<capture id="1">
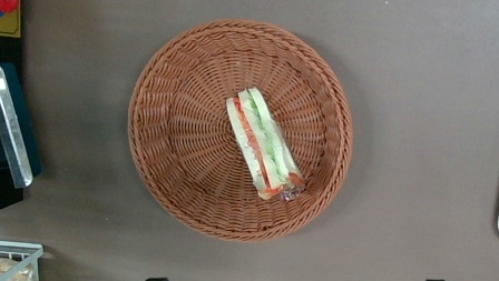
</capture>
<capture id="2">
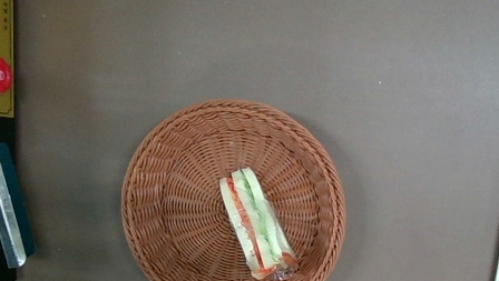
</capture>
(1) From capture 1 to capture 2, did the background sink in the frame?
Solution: yes
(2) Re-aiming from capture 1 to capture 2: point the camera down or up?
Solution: up
